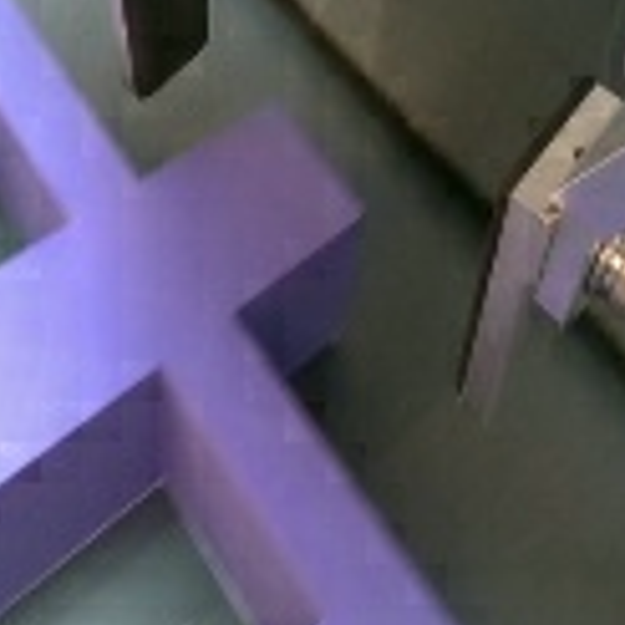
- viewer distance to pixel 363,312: 18.6 centimeters
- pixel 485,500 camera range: 16.6 centimeters
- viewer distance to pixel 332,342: 18.0 centimeters
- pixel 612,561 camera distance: 16.4 centimeters
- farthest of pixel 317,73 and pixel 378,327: Pixel 317,73
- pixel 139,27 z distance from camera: 15.8 centimeters
